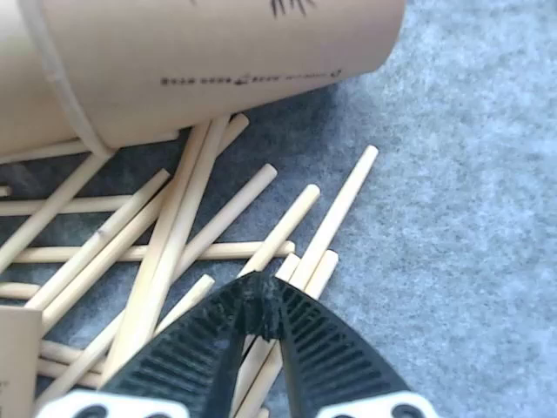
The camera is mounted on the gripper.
Seen from the camera, the surface at 23,84 lies at a depth of 8.5 cm.
The estimated depth of the surface at 110,347 from the camera is 12.9 cm.
The surface at 47,315 sits 12.9 cm from the camera.
